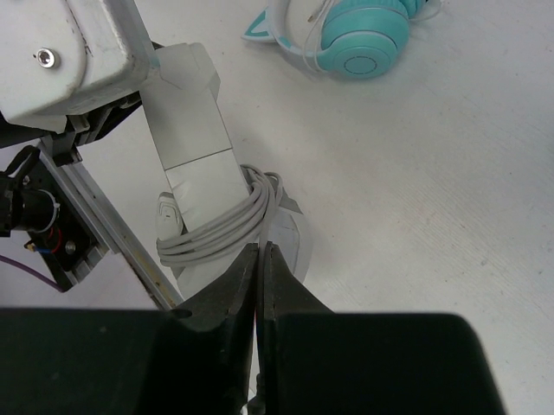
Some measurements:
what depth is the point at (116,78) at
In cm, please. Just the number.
10

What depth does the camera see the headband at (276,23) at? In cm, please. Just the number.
40

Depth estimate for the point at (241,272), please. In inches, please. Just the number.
4

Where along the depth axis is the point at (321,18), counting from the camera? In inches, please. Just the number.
16

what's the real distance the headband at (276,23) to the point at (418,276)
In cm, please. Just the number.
33

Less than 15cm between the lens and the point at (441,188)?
no

